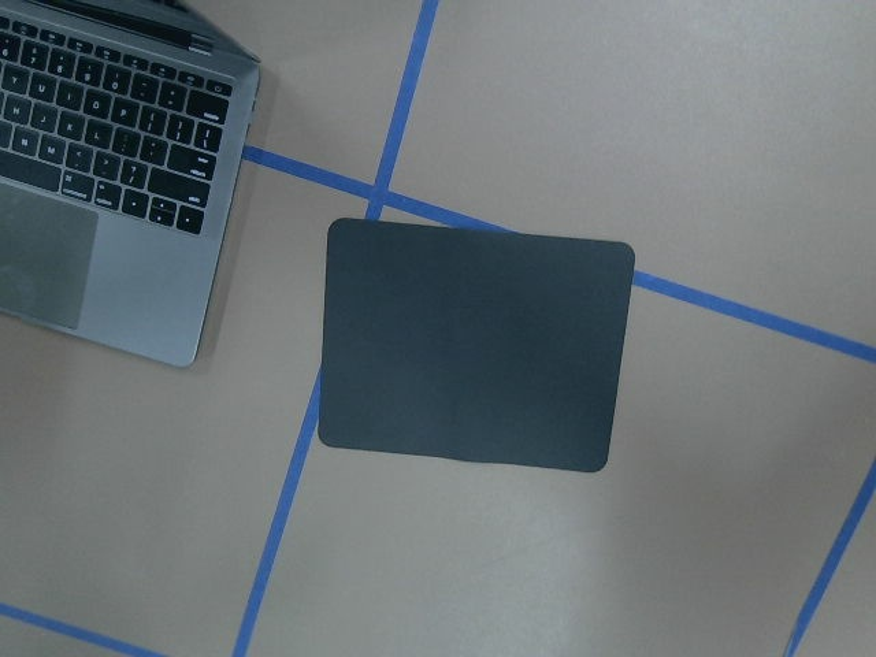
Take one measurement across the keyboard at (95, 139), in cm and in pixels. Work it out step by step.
Physical size ≈ 10.1 cm
Edge pixels: (78, 199), (122, 52)
Apparent size = √((122 − 78)² + (199 − 52)²) = 153 px
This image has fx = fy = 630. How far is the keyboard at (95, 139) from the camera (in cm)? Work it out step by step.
Distance = focal length × physical size / apparent size = 630 × 10.1 / 153 = 41.6 cm
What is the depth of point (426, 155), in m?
0.42
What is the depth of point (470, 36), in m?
0.41
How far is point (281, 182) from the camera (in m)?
0.43
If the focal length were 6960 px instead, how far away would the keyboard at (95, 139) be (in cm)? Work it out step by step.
Distance = focal length × physical size / apparent size = 6960 × 10.1 / 153 = 459.5 cm
